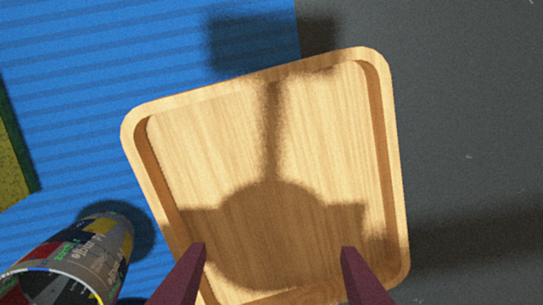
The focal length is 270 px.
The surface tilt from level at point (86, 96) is 0°.
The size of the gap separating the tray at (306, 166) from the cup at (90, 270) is 0.02 m.
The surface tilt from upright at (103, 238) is 8°.
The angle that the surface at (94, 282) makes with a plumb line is 1°.
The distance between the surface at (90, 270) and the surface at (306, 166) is 0.12 m.
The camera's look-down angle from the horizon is 71°.
